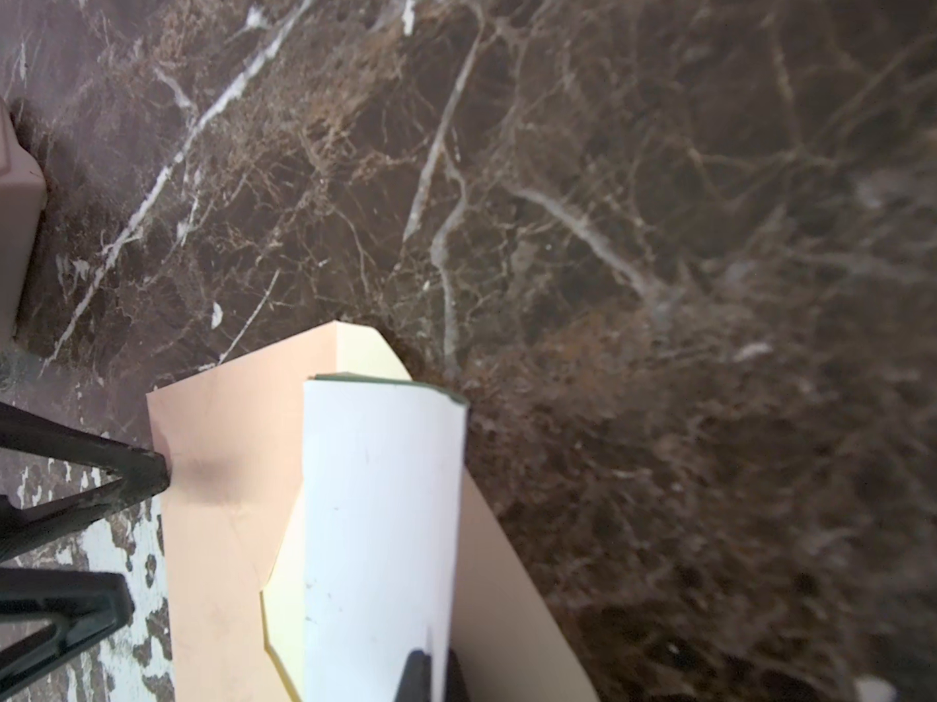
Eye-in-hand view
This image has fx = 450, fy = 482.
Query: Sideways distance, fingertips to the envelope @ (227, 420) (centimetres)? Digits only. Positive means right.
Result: -6.8
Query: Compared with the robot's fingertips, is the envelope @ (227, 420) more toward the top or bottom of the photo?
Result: top
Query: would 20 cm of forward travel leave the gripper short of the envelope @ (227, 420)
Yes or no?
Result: no
